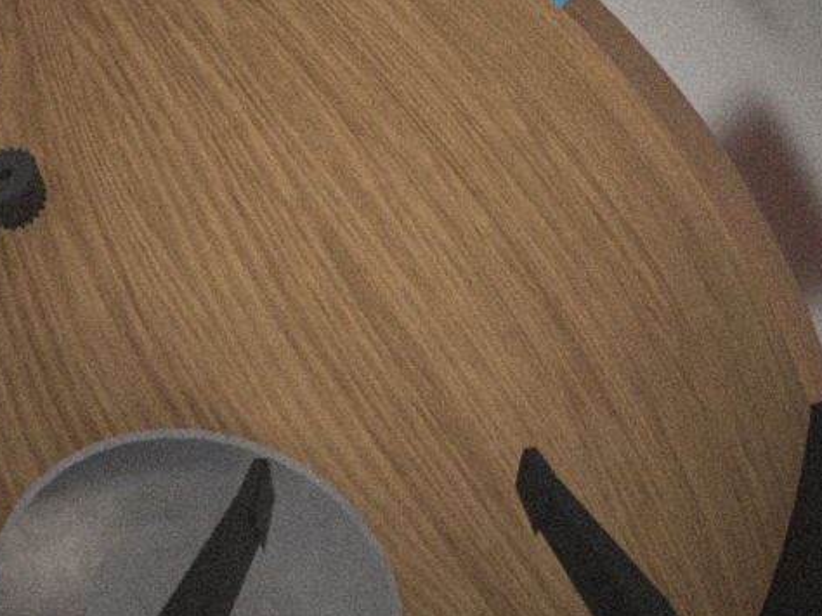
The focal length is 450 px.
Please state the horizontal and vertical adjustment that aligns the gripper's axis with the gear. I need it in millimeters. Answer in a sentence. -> The move is 148 mm to the left and 88 mm up.
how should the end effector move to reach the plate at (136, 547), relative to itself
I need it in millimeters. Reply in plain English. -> 90 mm to the left, 30 mm down and 12 mm back in the hand's frame.
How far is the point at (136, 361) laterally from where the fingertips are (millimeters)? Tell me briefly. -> For the point at (136, 361): 97 mm to the left.
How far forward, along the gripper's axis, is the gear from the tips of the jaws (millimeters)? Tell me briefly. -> Around 43 mm to go.
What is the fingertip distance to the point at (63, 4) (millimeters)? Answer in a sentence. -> The gap is 329 mm.
